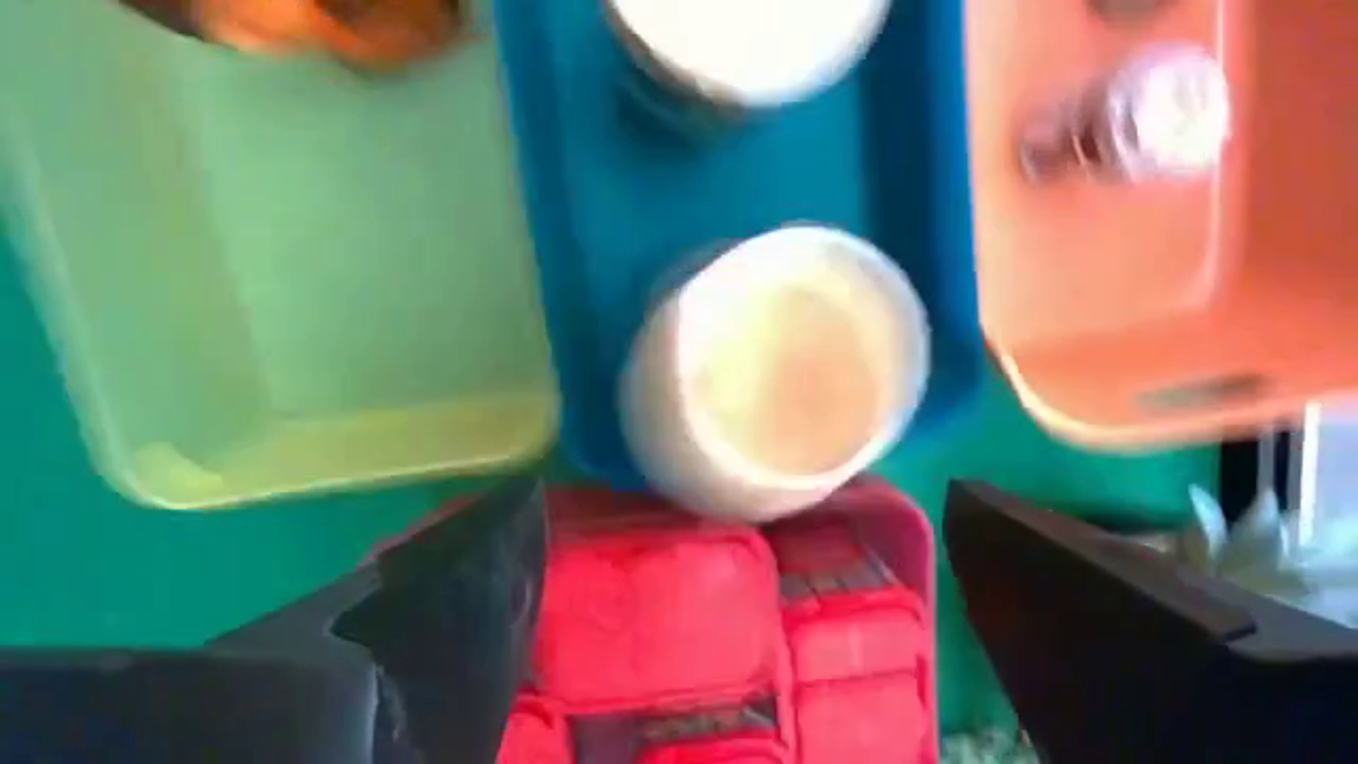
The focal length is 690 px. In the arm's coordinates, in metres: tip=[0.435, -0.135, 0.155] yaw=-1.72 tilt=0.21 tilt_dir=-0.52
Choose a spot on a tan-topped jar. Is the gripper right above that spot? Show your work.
Tan-topped jar: pixel (775, 370)
Where the gripper would land: (726, 444)
Offset right in the picture ≈ 0.011 m
Offset up in the picture ≈ 0.016 m
Picture right, in the arm's axes = (cos(yaw), sin(yaw)) = (cos(-1.72), sin(-1.72)) = (-0.149, -0.989)
Picture up, in the arm's axes = (-sin(yaw), cos(yaw)) = (0.989, -0.149)
Move = offset right · picture right + offset up · picture up = 0.011 · (-0.149, -0.989) + 0.016 · (0.989, -0.149) = (0.014, -0.013) m
Target = tip + move = (0.435, -0.135) + (0.014, -0.013) = (0.449, -0.148) m
Distance to move = √(0.014² + (-0.013)²) = 0.019 m
Lined up (within 0.02 m)? 0.019 < 0.02, so yes
